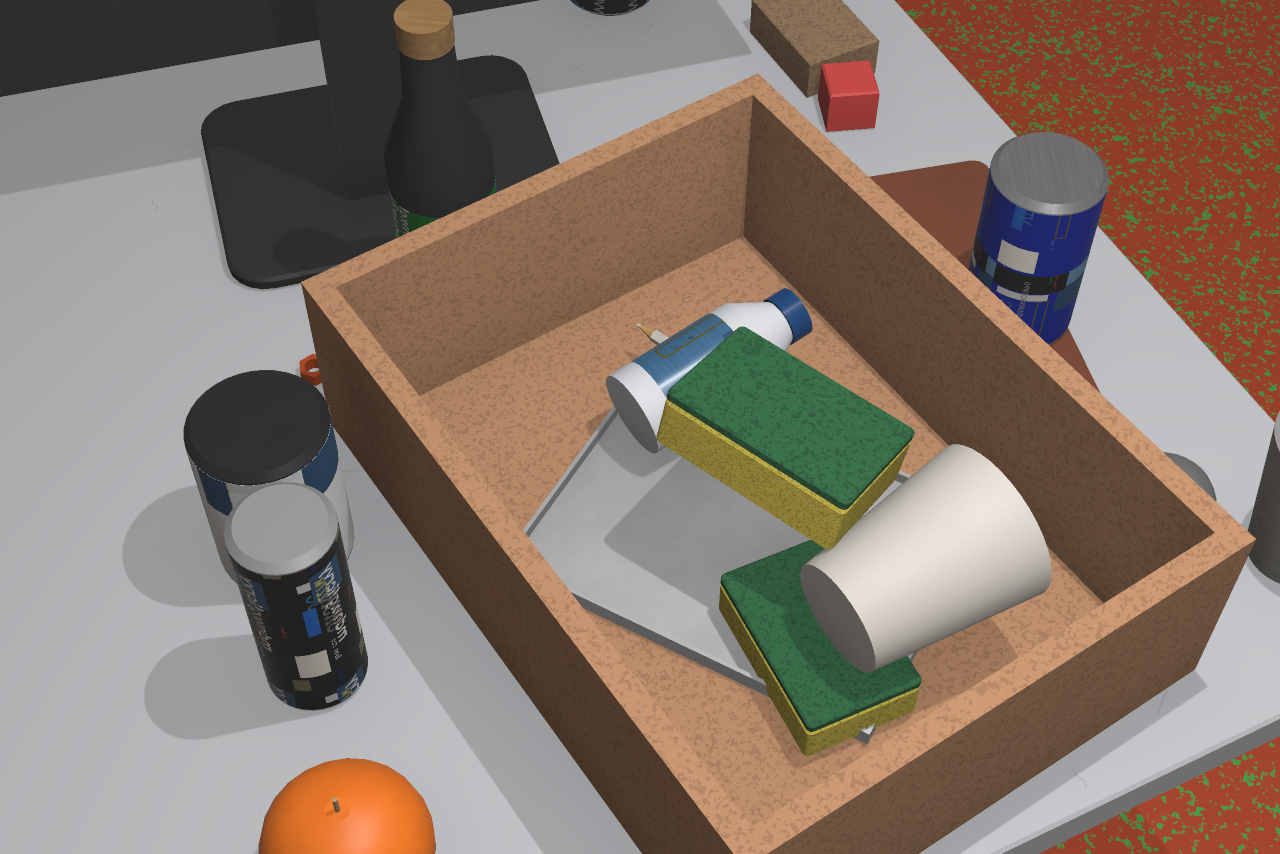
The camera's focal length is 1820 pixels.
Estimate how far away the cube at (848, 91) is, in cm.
119.5
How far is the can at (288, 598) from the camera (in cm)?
85.2
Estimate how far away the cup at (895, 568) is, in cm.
90.2
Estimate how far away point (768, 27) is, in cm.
124.9
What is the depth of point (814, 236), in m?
1.073
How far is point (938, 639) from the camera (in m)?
0.896
